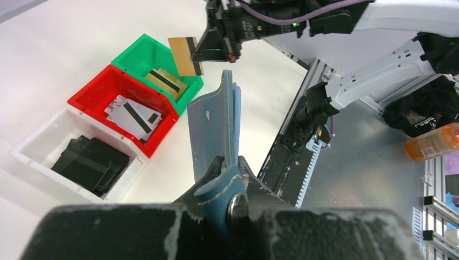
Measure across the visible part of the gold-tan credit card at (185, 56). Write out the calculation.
Actual span ≈ 7.6 cm
Opposite edges: (181, 36), (190, 75)
Span in the image = √((190 − 181)² + (75 − 36)²) = 40 px
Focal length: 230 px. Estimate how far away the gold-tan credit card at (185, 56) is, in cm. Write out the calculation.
Depth = focal length × actual span / span in the image = 230 × 7.6 / 40 = 43.7 cm
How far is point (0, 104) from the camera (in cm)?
46.6
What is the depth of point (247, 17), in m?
0.358
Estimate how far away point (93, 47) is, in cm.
58.7
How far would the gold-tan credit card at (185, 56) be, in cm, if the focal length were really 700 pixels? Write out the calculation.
Depth = focal length × actual span / span in the image = 700 × 7.6 / 40 = 133.0 cm
